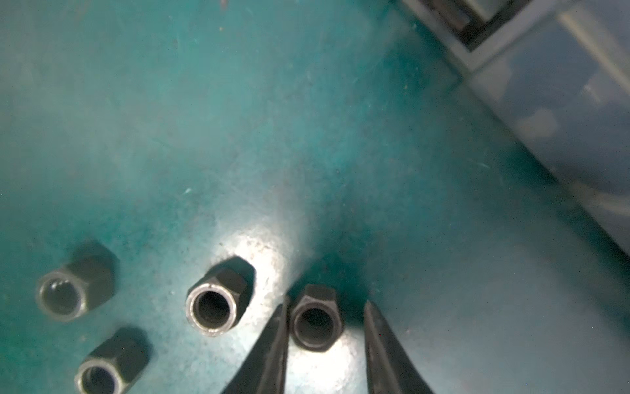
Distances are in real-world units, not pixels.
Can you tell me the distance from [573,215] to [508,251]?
3.0cm

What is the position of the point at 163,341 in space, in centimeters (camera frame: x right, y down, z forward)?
(-7.5, 6.5, 10.2)

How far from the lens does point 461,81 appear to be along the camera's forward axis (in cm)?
9.0

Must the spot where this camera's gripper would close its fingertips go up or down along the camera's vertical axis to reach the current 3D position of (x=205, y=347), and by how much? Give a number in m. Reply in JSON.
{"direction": "down", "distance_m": 0.017}

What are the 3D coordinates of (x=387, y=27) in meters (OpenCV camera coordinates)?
(0.025, -0.061, 0.089)

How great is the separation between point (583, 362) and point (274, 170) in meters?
0.16

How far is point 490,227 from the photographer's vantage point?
0.309 feet

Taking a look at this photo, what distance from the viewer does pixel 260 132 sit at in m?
0.09

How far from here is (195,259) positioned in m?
0.10

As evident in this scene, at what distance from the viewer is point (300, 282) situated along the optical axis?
3.87 inches

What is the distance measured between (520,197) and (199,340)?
152mm

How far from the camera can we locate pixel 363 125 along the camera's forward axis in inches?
3.63

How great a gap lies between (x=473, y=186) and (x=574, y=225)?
0.05m

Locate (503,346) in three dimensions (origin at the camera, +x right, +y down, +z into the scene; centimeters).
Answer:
(7.9, 6.5, 9.8)

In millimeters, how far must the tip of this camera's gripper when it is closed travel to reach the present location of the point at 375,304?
24

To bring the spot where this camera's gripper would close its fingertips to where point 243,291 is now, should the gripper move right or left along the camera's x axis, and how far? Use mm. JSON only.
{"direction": "left", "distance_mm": 33}

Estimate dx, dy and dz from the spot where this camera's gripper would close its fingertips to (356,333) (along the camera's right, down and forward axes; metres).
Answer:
(0.015, 0.010, 0.005)

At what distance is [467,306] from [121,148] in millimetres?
163

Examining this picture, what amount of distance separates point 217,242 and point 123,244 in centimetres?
4.3

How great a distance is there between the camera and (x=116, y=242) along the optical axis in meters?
0.10

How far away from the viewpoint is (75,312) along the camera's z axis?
3.52 inches

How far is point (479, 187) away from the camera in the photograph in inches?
3.66
